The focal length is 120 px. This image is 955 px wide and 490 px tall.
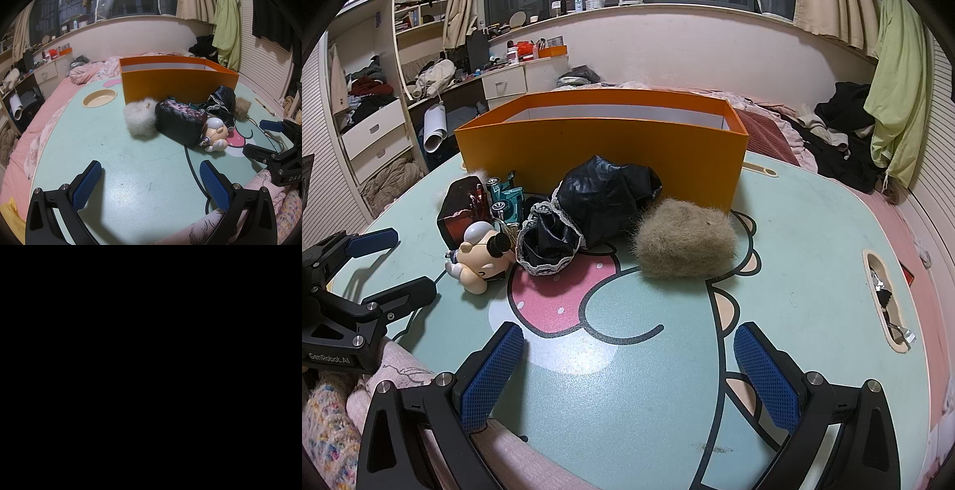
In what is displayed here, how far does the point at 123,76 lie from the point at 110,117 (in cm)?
7.4

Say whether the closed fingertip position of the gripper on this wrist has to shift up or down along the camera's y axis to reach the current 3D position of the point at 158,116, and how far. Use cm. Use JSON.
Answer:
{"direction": "up", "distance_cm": 4.7}

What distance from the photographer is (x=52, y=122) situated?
271mm

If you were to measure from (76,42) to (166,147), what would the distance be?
1.646m

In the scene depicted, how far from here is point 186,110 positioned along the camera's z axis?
0.124 meters

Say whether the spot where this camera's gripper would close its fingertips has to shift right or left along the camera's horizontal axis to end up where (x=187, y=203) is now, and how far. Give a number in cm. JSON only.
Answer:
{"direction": "right", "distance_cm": 3.5}

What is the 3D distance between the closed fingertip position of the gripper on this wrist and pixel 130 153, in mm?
23

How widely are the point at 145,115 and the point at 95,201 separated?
0.374 feet

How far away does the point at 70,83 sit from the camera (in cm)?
88.9

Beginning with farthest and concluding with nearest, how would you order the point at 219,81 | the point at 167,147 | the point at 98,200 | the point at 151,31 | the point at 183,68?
1. the point at 151,31
2. the point at 183,68
3. the point at 219,81
4. the point at 167,147
5. the point at 98,200

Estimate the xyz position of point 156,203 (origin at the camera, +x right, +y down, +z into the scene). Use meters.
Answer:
(0.006, 0.072, 0.090)

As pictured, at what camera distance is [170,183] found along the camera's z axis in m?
0.105

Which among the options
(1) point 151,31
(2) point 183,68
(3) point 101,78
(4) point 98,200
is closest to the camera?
(4) point 98,200

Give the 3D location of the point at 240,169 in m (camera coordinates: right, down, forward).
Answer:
(0.112, 0.055, 0.105)

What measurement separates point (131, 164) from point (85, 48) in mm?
1586

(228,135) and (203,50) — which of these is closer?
(228,135)

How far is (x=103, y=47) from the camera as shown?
3.625 feet

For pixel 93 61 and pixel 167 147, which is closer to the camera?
pixel 167 147

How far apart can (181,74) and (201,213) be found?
178 mm

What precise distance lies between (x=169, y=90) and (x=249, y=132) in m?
0.160

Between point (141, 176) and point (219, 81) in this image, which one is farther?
point (219, 81)

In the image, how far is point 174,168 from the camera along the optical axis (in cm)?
11.7

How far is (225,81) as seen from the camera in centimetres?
18.1

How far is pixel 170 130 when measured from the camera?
141mm

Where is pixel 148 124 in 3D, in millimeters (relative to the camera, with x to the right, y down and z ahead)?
(-3, -2, 139)

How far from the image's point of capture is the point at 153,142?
14.4 cm

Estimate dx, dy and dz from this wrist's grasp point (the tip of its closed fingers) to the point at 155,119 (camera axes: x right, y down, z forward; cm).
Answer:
(0.6, -4.3, 1.4)
